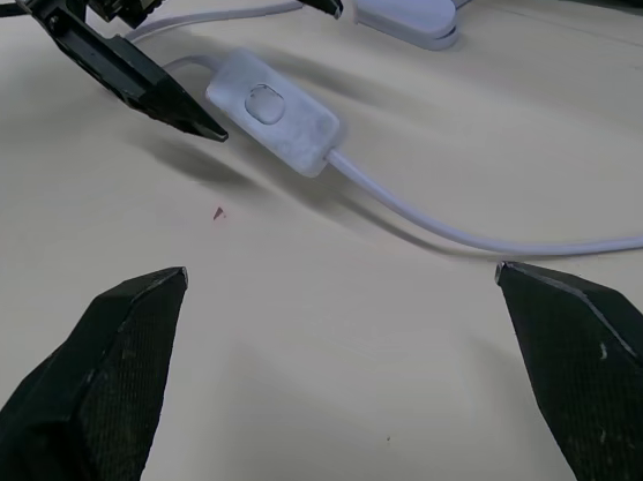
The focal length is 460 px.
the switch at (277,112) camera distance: 7 in
